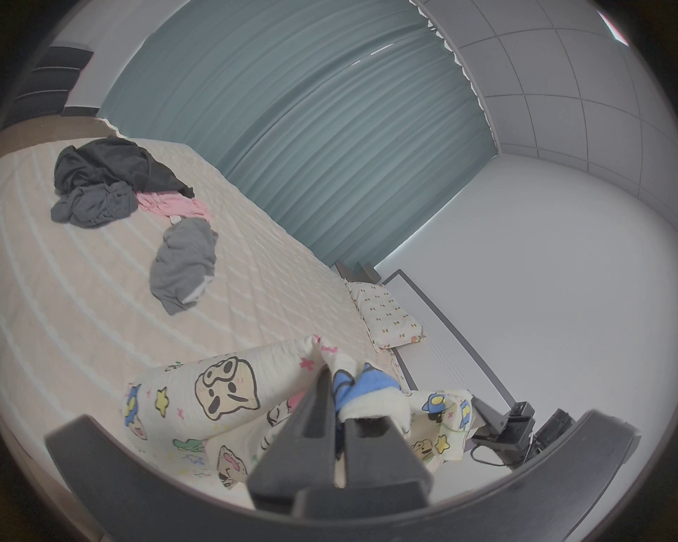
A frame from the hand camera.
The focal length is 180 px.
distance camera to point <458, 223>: 1.54 metres
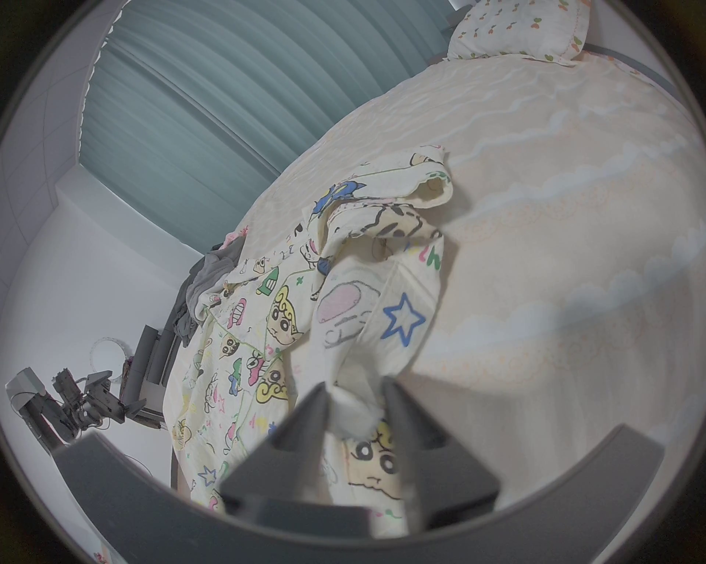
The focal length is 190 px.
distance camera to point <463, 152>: 0.14 metres
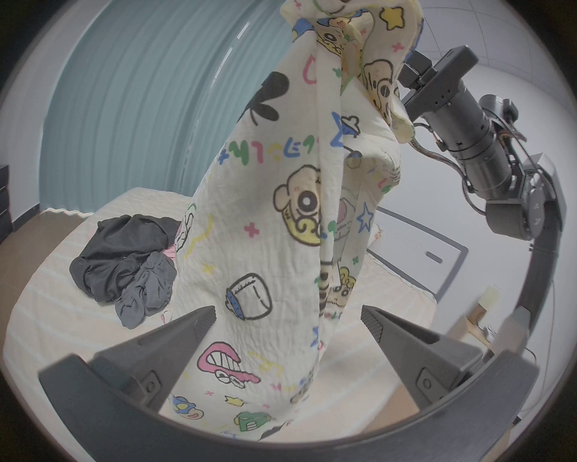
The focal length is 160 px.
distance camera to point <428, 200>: 1.01 metres
